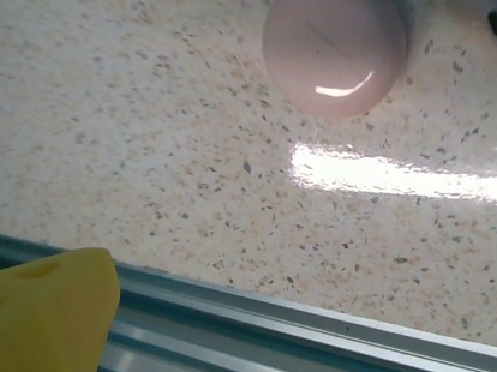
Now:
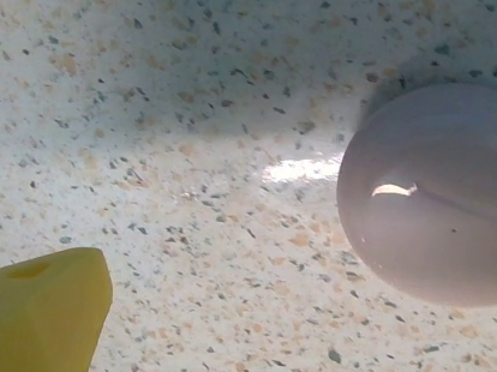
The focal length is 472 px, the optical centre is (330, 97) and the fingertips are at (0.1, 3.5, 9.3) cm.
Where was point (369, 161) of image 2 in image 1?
[276, 15]
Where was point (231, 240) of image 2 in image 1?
[194, 68]
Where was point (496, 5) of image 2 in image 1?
out of view
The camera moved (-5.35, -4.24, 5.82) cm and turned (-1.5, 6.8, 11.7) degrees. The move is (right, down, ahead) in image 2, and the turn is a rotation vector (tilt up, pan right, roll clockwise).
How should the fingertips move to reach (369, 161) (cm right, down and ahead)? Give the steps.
In image 1: (276, 15)
Lens distortion: small
Corrected for the turn = (276, 15) rotated by (1.5, -6.8, -11.7) degrees = (201, 19)
Parallax in x = 201 − 369 = -168 px
Pixels from centre = 201 − 330 = -129 px
Depth = (focal length × move right − pixels from centre × move ahead) ÷ parallax = (472 × (-5.35) − (-129) × 5.82) ÷ (-168) = (-2525.2 − (-750.78)) ÷ (-168) = -1774.42 ÷ (-168) = 10.6 cm
Right of the camera = (x − centre x) × depth ÷ focal length = (369 − 330) × 10.6 ÷ 472 = 0.9 cm
Down from the camera = (y − centre y) × depth ÷ focal length = (161 − 97) × 10.6 ÷ 472 = 1.4 cm
Offset = (right, down, depth) − fingertips = (0.9, 1.4, 10.6) − (0.1, 3.5, 9.3) = (0.8, -2.1, 1.3) cm
Between the fingers? no
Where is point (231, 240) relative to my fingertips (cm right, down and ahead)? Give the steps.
In image 1: (194, 68)
Lens distortion: small
Corrected for the turn = (194, 68) rotated by (1.5, -6.8, -11.7) degrees = (126, 89)
Parallax in y = 89 − 240 = -151 px
Pixels from centre = 89 − 97 = -8 px
Depth = (focal length × move down − pixels from centre × move ahead) ÷ parallax = (472 × (-4.24) − (-8) × 5.82) ÷ (-151) = (-2001.28 − (-46.56)) ÷ (-151) = -1954.72 ÷ (-151) = 12.9 cm
Right of the camera = (x − centre x) × depth ÷ focal length = (231 − 330) × 12.9 ÷ 472 = -2.7 cm
Down from the camera = (y − centre y) × depth ÷ focal length = (240 − 97) × 12.9 ÷ 472 = 3.9 cm
Offset = (right, down, depth) − fingertips = (-2.7, 3.9, 12.9) − (0.1, 3.5, 9.3) = (-2.8, 0.4, 3.6) cm
Between the fingers? no
